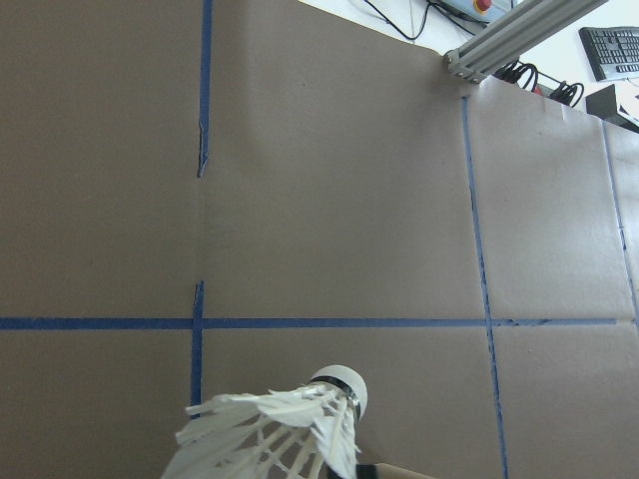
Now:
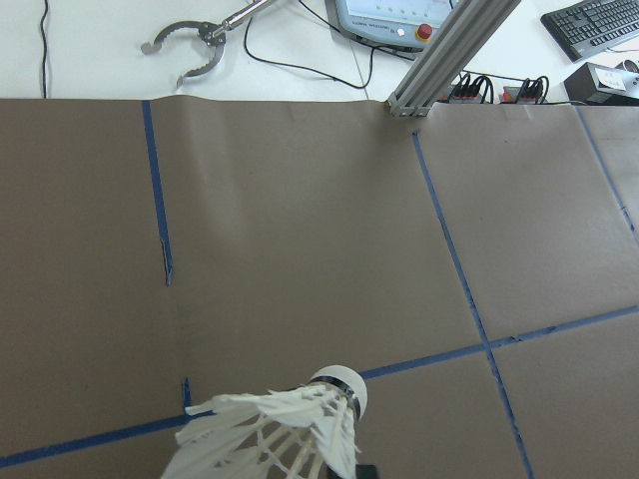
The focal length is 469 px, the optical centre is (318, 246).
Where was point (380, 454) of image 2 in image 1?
[378, 404]
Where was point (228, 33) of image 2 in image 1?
out of view
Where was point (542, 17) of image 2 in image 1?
[581, 29]
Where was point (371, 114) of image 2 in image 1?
[430, 64]
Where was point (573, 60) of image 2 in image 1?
[598, 79]
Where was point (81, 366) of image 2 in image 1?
[91, 238]
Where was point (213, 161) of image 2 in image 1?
[268, 58]
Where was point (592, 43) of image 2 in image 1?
[617, 69]
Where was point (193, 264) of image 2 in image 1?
[229, 162]
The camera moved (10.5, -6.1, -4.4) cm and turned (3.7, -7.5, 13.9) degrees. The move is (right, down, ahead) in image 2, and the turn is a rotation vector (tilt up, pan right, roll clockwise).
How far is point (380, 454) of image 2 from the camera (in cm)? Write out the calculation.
Same point in image 1: (378, 404)
Lens distortion: small
With the camera's turn undone = (378, 404) rotated by (-3.7, 7.5, -13.9) degrees = (486, 416)
Disparity in x = 486 - 380 = 106 px
Pixels from centre = 486 - 318 = 168 px
Depth = (focal length * move right - pixels from centre * move ahead) / disparity = (469 * 10.5 - 168 * (-4.4)) / 106 = (4924.5 - (-739.2)) / 106 = 5663.7 / 106 = 53.4 cm
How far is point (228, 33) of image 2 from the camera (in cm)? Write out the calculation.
Same point in image 1: out of view, so can't triangulate
Depth by eye ~ 82.3 cm
